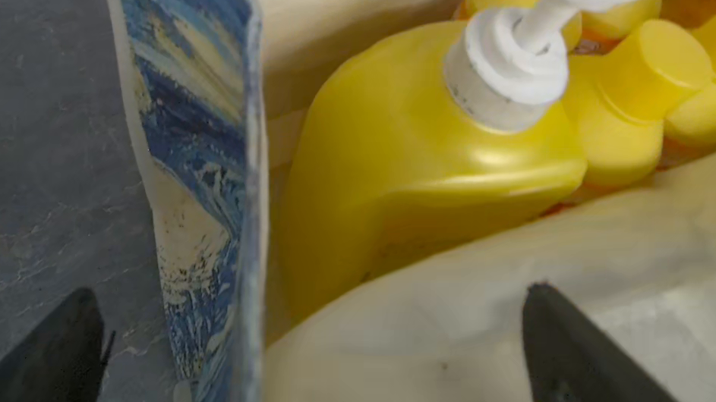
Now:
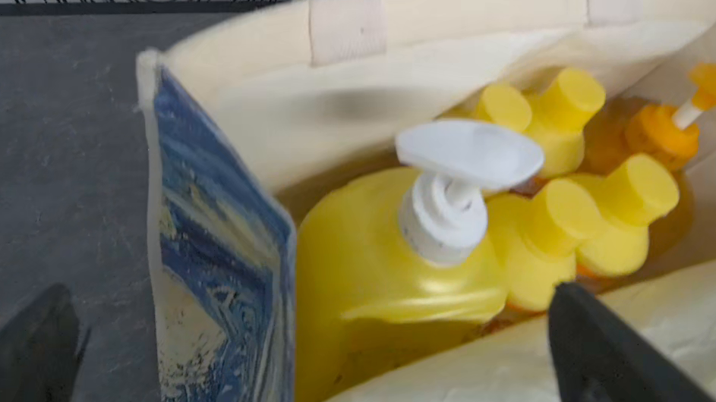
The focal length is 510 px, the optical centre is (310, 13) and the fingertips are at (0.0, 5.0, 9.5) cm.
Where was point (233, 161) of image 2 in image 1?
out of view
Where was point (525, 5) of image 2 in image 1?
out of view
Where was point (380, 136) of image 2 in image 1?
out of view
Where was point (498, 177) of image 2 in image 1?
out of view
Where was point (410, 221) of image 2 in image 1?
[462, 75]
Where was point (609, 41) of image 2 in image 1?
out of view
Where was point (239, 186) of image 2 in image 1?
out of view
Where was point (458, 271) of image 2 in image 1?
[525, 138]
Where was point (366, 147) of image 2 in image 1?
out of view
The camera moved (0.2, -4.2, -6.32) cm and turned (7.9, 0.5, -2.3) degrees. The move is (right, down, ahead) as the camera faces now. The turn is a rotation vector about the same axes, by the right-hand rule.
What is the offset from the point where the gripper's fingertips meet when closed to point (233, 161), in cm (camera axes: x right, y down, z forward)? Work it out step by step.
Match in image 1: out of view, so can't triangulate
Depth by eye ~ 15.7 cm
Right of the camera ~ -2.4 cm
Down from the camera ~ 4.3 cm
Offset = (right, down, depth) - fingertips = (-2.4, 4.3, 15.7) - (0.0, 5.0, 9.5) = (-2.4, -0.7, 6.2) cm
Is that point where the fingertips would close? no
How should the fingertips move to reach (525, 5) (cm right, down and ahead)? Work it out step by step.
Match in image 1: out of view, so can't triangulate
Depth by eye ~ 27.1 cm
Right of the camera = (x - centre x) * depth / focal length = (525 - 310) * 27.1 / 510 = 11.4 cm
Down from the camera = (y - centre y) * depth / focal length = (5 - 13) * 27.1 / 510 = -0.4 cm
Offset = (right, down, depth) - fingertips = (11.4, -0.4, 27.1) - (0.0, 5.0, 9.5) = (11.4, -5.4, 17.6) cm
Is that point where the fingertips would close? no
